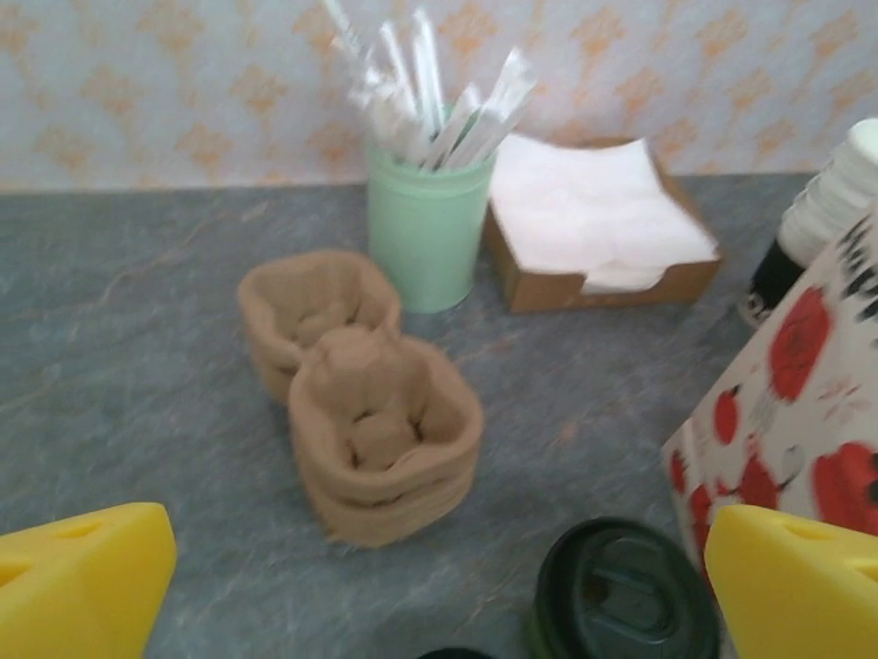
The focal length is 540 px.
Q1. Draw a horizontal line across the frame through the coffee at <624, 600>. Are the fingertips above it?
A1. yes

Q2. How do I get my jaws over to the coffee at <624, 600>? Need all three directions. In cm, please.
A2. right: 8.9, then down: 15.6, then forward: 10.7

